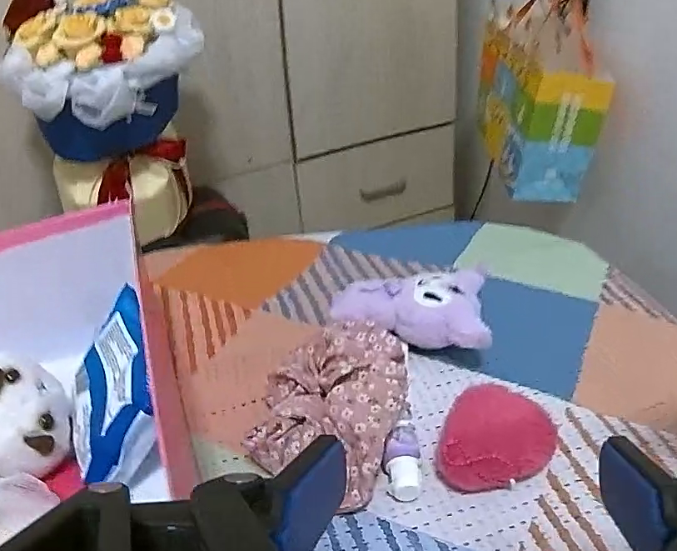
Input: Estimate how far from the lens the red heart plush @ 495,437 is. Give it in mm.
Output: It's about 306 mm away.
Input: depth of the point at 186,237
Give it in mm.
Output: Estimated at 875 mm.
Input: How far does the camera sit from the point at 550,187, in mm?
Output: The camera is 828 mm from the point at 550,187.
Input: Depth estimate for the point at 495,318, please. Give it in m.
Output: I'd estimate 0.443 m.
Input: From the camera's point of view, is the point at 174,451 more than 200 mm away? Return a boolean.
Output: true
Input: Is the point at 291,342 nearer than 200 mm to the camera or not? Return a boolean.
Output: false
